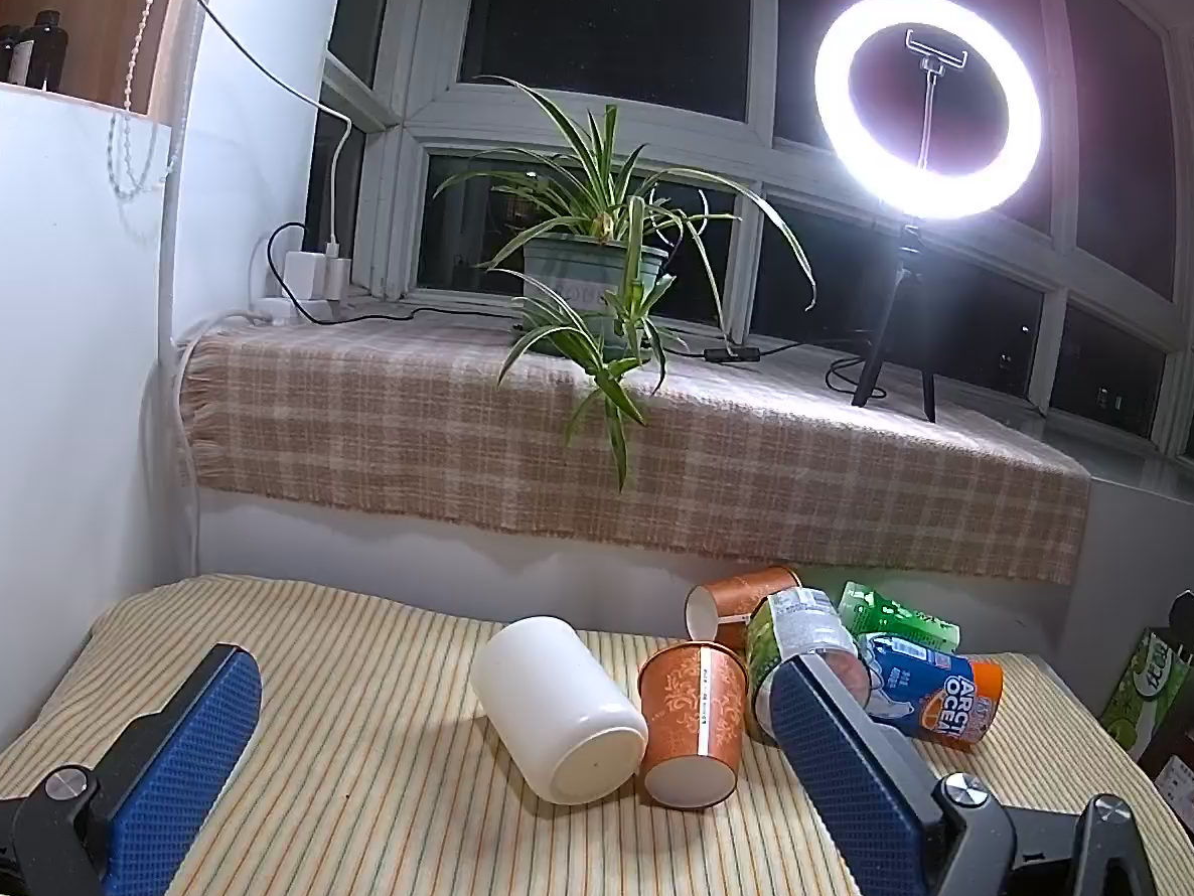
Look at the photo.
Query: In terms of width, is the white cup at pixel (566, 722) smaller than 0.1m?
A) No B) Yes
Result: B
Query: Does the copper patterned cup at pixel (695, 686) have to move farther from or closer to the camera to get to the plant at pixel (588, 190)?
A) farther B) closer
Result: A
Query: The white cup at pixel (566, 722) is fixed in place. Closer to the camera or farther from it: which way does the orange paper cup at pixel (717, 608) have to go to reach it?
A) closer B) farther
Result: A
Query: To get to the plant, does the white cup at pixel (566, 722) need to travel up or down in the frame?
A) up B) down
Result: A
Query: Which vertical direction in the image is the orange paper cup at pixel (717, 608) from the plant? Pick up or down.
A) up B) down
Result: B
